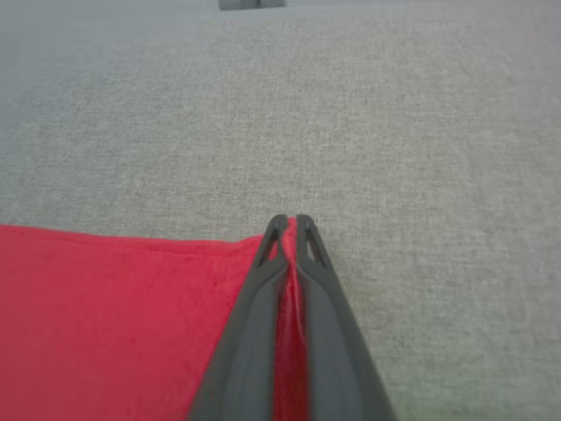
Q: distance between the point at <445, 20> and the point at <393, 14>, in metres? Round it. Roughly 0.03m.
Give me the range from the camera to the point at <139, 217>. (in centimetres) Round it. Close to 13cm.
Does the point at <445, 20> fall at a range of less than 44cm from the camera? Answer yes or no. Yes
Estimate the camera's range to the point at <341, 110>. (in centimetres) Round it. It's roughly 14cm from the lens.
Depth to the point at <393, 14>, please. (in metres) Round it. The depth is 0.18m.
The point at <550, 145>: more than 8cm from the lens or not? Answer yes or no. Yes
